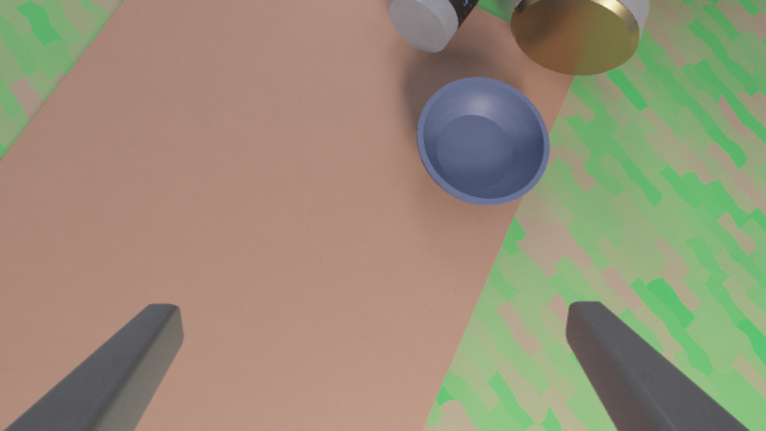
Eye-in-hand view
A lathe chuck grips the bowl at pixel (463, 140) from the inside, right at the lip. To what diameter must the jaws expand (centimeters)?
8

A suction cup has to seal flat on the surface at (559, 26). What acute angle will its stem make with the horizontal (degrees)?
0

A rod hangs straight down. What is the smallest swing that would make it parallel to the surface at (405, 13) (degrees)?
0

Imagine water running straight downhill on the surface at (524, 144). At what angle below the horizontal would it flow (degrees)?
48

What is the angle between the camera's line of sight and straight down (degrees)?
16

